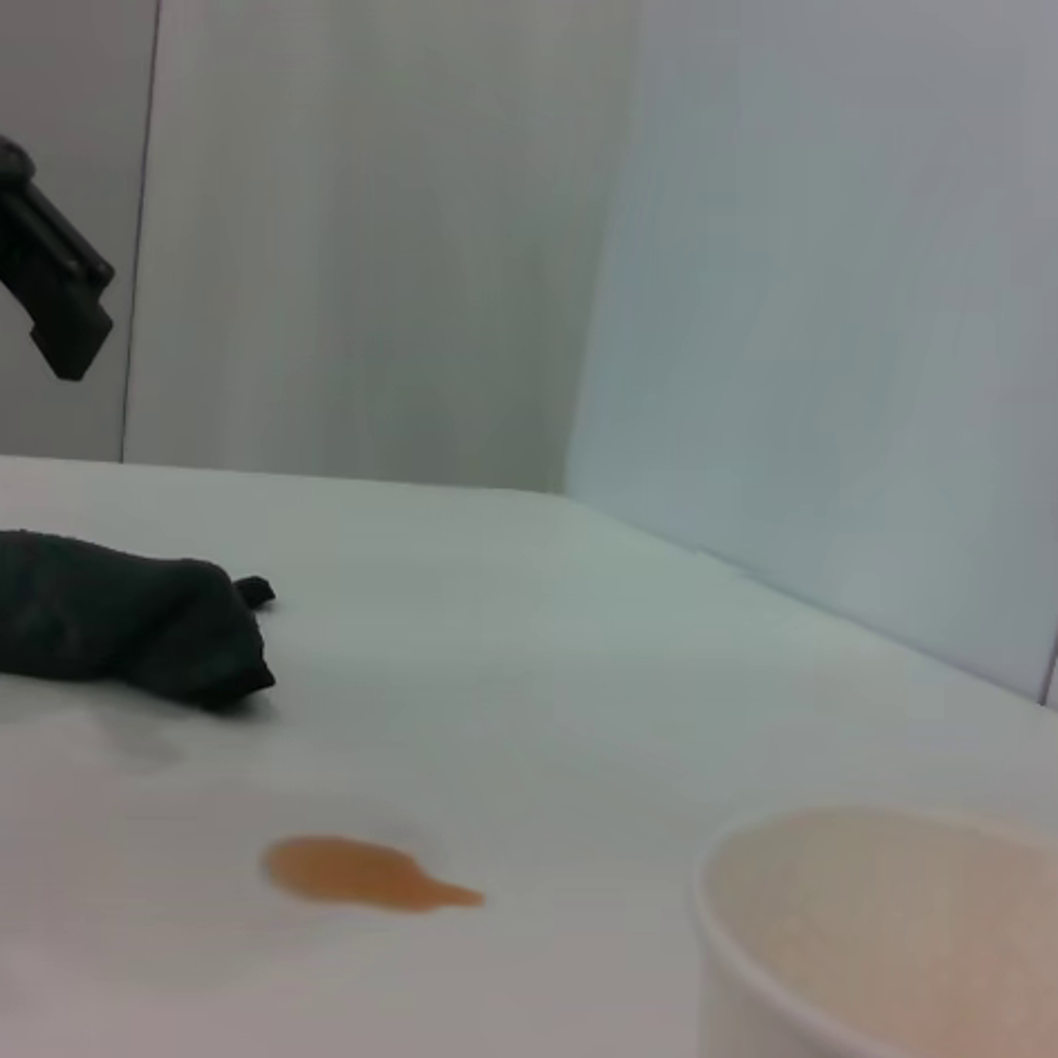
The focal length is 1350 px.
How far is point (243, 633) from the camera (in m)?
0.412
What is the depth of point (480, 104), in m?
1.153
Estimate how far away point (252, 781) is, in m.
0.382
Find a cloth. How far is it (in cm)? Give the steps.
Position in the image: (43, 606)
Endpoints: (57, 680), (80, 543)
Size in pixels = sqrt((80 - 57)^2 + (680 - 543)^2) = 139 px
Physical size: about 4.2 cm
Depth = focal length * physical size / size in pixels = 1350 * 4.2 / 139 = 40.8 cm
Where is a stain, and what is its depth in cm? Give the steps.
Position in the image: (317, 868)
Endpoints: (264, 862), (449, 884)
Size in pixels = sqrt((449 - 264)^2 + (884 - 862)^2) = 186 px
Physical size: about 4.6 cm
Depth = focal length * physical size / size in pixels = 1350 * 4.6 / 186 = 33.4 cm
